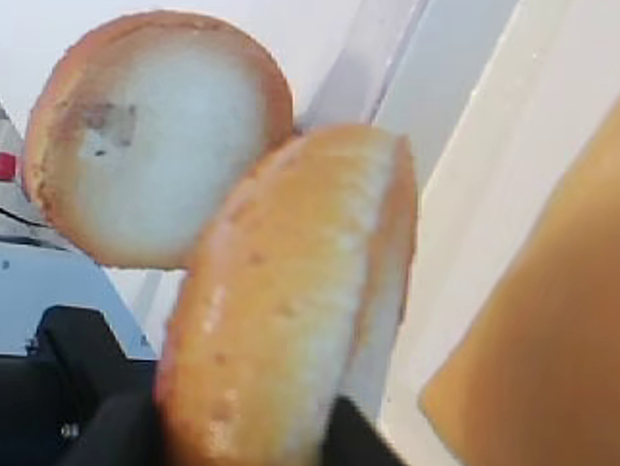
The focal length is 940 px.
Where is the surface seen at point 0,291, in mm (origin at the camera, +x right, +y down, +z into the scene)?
(-324, 61, 964)

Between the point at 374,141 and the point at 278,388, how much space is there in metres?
0.04

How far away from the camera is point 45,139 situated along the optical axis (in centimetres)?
29.6

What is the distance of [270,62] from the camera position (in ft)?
1.07

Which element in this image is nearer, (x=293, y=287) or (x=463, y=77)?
(x=293, y=287)

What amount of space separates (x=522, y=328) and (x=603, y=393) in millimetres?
23

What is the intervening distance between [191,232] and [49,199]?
5.7 cm

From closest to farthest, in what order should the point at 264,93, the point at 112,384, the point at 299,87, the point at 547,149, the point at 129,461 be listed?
the point at 129,461
the point at 547,149
the point at 264,93
the point at 299,87
the point at 112,384

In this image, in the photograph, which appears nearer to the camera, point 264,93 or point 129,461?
point 129,461

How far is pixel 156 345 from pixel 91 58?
17.2 cm

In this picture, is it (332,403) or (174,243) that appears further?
(174,243)

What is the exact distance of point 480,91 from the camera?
0.29 m

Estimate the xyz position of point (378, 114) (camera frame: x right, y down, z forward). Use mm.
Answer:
(21, -36, 292)

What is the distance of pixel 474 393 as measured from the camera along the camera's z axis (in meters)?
0.20

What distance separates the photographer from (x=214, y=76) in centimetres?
31.6

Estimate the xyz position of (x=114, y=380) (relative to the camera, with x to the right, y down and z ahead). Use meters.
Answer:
(-0.096, 0.073, 0.456)

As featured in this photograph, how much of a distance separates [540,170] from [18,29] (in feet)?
1.47

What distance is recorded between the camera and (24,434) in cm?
43.9

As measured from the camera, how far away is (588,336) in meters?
0.18

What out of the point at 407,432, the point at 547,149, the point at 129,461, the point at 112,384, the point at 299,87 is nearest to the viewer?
the point at 129,461

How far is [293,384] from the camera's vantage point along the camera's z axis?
0.10 meters

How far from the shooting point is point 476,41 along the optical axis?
0.29 m

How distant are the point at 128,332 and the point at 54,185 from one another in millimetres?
199
